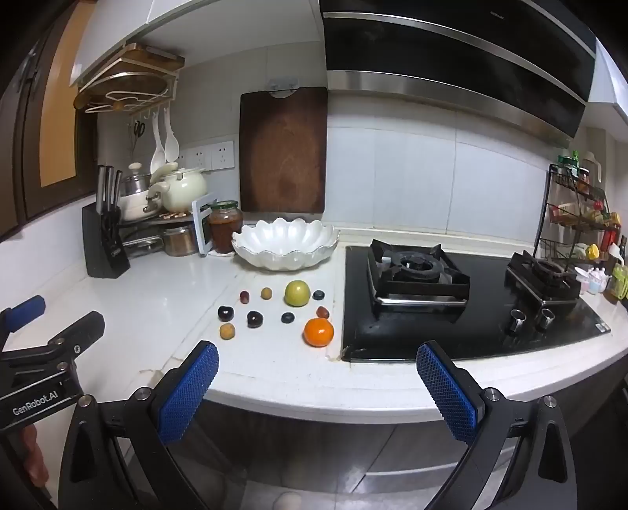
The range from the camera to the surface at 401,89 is forty-seven centimetres.
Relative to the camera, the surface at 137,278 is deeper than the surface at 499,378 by twenty-eight centimetres.
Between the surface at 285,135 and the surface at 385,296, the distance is fifty-two centimetres.
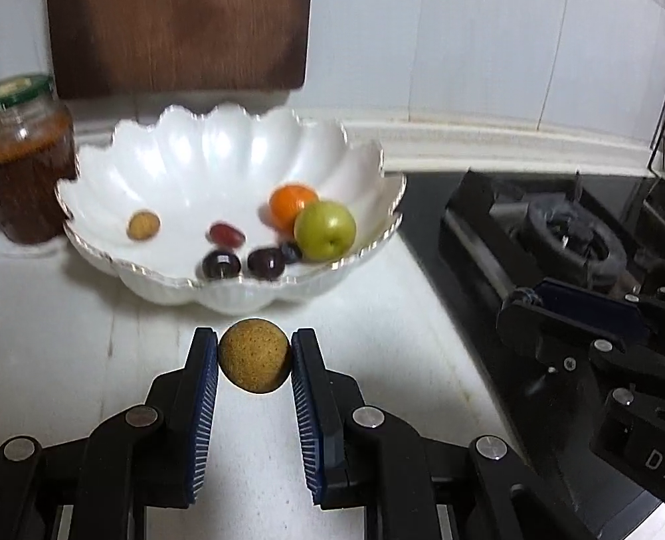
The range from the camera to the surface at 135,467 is six centimetres.
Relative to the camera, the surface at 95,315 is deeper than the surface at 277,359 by fifteen centimetres.
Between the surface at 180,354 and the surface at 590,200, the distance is forty-six centimetres.
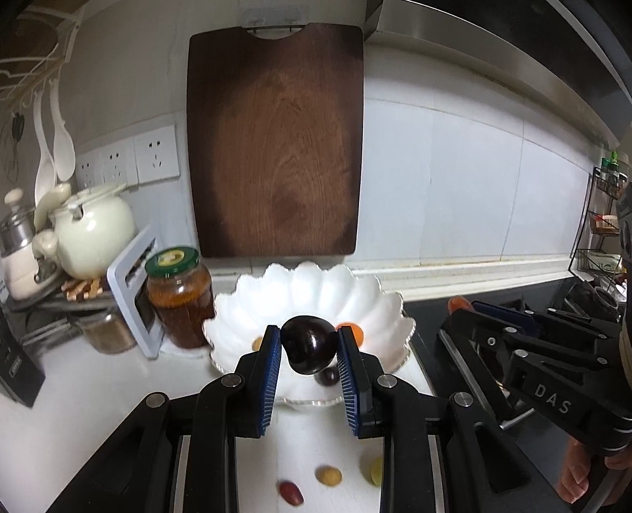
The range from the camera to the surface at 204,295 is thirty-three centimetres.
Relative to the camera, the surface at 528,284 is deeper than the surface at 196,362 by eighteen centimetres.
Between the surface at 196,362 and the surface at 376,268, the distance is thirty-seven centimetres.
